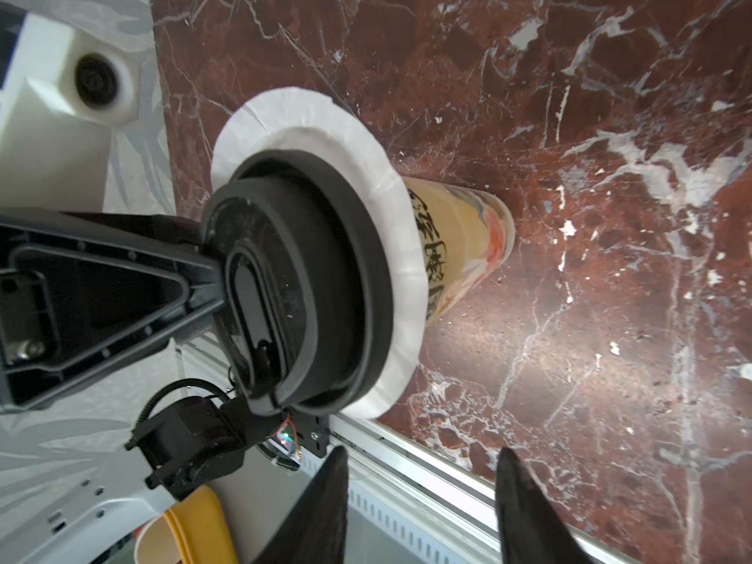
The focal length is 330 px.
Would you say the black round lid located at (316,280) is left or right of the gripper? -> left
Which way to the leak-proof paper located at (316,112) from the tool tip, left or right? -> left
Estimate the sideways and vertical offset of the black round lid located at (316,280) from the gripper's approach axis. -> 3.0 cm to the left, 4.4 cm up
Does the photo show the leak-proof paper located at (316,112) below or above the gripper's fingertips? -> above
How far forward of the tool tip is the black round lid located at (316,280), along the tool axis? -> 2.0 cm
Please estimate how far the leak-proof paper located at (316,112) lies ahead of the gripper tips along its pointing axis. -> 5.5 cm
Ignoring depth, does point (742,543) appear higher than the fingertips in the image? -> no
